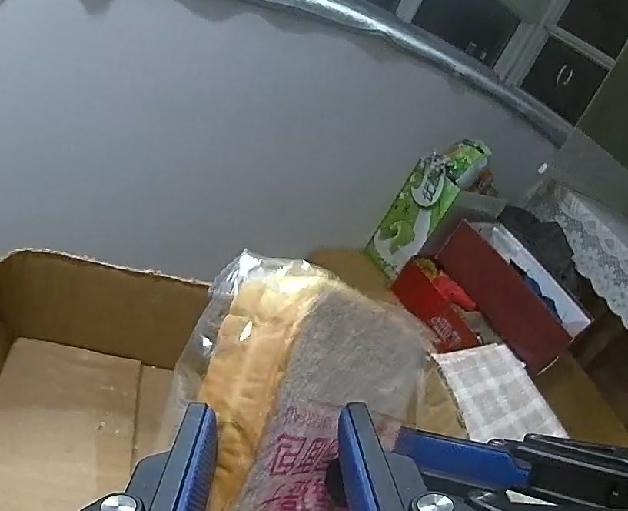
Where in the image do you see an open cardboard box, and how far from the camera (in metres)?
(41, 399), 0.207 metres

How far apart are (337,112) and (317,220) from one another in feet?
0.719

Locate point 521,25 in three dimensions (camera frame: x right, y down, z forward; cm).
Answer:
(94.2, -104.6, 181.0)

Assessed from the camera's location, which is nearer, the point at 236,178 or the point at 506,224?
the point at 236,178

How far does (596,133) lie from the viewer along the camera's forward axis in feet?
3.476

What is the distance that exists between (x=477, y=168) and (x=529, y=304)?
27.3 cm

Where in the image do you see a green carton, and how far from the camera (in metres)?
(424, 208), 0.889 metres

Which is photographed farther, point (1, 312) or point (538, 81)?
point (538, 81)

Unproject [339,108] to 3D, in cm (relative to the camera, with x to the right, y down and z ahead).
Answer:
(4.1, -22.8, 71.3)

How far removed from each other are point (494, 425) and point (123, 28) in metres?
0.559

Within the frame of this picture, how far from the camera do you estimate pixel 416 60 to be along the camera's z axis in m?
0.715

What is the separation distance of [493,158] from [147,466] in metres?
1.055

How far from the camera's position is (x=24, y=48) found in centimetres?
41.9

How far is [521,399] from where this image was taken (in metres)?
0.406

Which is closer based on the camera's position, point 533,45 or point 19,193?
point 19,193

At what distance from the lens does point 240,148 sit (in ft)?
2.209

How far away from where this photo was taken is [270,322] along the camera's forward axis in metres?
0.117

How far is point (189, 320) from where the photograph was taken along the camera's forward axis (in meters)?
0.248

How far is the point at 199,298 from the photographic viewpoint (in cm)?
24.3
